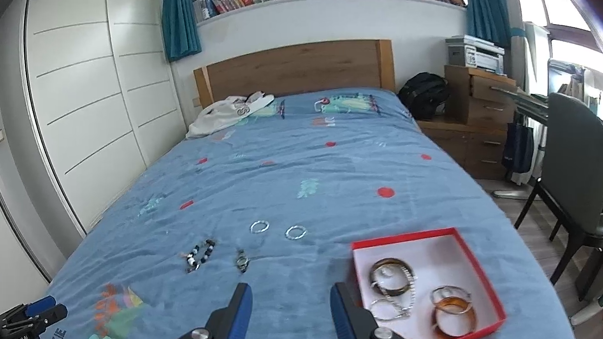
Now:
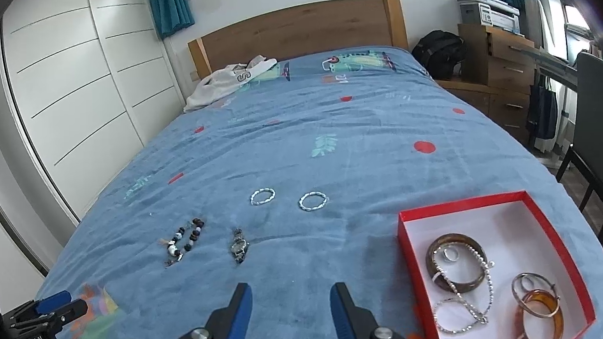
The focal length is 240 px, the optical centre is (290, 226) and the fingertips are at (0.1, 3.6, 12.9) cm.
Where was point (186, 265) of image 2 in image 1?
[202, 272]
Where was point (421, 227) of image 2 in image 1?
[367, 253]
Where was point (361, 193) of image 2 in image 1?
[330, 228]
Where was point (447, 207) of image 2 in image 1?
[388, 240]
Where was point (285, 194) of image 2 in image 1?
[276, 226]
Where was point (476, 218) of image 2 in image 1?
[412, 247]
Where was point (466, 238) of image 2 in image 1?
[400, 261]
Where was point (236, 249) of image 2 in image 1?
[240, 263]
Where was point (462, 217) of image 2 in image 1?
[400, 246]
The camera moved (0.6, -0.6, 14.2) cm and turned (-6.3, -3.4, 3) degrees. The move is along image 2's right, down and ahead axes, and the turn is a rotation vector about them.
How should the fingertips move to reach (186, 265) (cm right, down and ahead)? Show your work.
In image 1: (202, 272)
Lens distortion: small
With the camera's turn undone = (202, 272) rotated by (6.3, 3.4, -3) degrees = (221, 248)
Disparity in x = 221 - 186 = 35 px
Pixels from centre = 221 - 290 = -69 px
Depth = (focal length * move right - pixels from centre * move ahead) / disparity = (240 * 0.6 - (-69) * 14.2) / 35 = (144 - (-979.8)) / 35 = 1123.8 / 35 = 32.1 cm
Right of the camera ≈ -15.1 cm
Down from the camera ≈ 5.6 cm
Offset = (right, down, depth) - fingertips = (-15.1, 5.6, 32.1) - (0.1, 3.6, 12.9) = (-15.2, 2.0, 19.2) cm
Would closing now pinch that exact spot? no
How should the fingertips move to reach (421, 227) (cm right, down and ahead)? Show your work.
In image 1: (367, 253)
Lens distortion: too large to triangulate
Depth ≈ 25.3 cm
Right of the camera ≈ 15.4 cm
Down from the camera ≈ 0.1 cm
Offset = (right, down, depth) - fingertips = (15.4, 0.1, 25.3) - (0.1, 3.6, 12.9) = (15.3, -3.5, 12.4) cm
Would closing now pinch that exact spot? no
